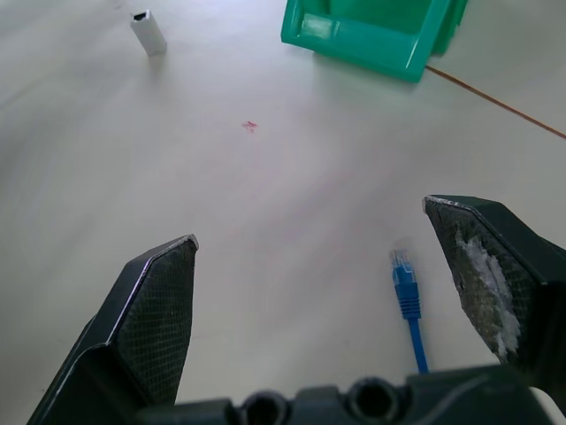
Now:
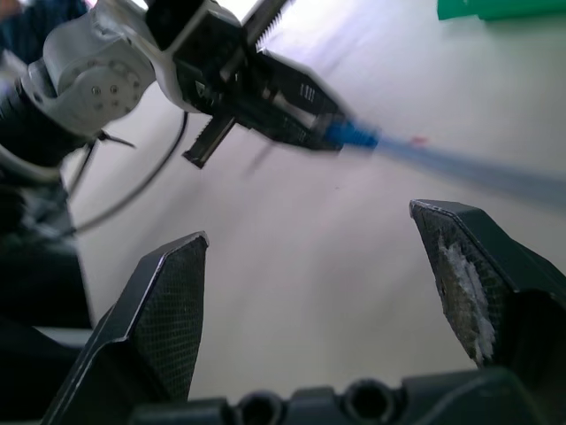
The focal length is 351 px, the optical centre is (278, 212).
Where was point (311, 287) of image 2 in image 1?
[149, 198]
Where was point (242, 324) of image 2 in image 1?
[88, 217]
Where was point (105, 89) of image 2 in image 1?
out of view
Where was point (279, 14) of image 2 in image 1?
out of view
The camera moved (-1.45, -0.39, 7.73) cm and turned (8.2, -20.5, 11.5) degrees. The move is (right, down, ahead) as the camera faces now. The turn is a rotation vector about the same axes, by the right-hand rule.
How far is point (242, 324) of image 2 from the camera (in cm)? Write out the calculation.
Match in image 1: (88, 217)
Lens distortion: small
Without the rotation = (88, 217) rotated by (-8.2, 20.5, -11.5) degrees = (236, 287)
Shift in y = 287 − 324 = -37 px
Pixels from centre = 287 − 212 = 75 px
Depth = (focal length × move down − pixels from centre × move ahead) / shift = (351 × (-0.39) − 75 × 7.73) / (-37) = (-136.89 − 579.75) / (-37) = -716.64 / (-37) = 19.4 cm
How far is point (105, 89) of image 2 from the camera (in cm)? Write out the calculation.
Match in image 1: out of view, so can't triangulate
Depth ≈ 22.4 cm
